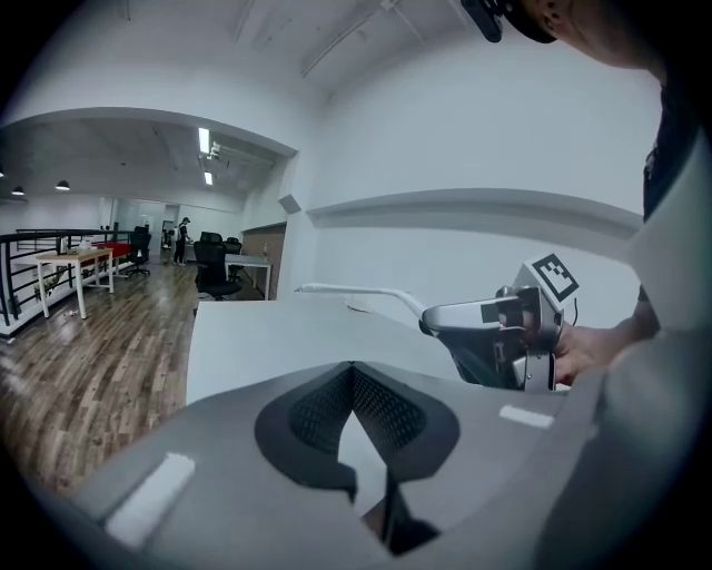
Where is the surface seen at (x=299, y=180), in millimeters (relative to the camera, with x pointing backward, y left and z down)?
(-1534, 563, -1058)

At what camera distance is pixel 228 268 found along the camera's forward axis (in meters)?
2.755

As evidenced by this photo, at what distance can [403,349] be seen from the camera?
2.198ft

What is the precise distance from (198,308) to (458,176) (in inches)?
54.00

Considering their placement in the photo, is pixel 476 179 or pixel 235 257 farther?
pixel 235 257

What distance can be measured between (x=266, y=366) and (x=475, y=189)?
1043mm

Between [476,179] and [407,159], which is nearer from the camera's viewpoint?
[476,179]

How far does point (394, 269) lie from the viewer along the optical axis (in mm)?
1058

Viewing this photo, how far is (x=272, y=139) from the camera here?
4.236 ft

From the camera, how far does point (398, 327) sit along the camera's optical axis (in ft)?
2.984

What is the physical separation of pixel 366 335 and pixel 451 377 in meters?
0.390

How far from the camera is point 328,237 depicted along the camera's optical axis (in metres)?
1.582

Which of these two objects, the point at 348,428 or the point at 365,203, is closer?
the point at 348,428

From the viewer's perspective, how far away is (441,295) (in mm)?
840

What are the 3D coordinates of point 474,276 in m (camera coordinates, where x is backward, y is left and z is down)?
(-0.721, -0.588, -0.032)

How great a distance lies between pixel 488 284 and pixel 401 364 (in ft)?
1.844

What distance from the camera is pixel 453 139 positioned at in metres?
0.627
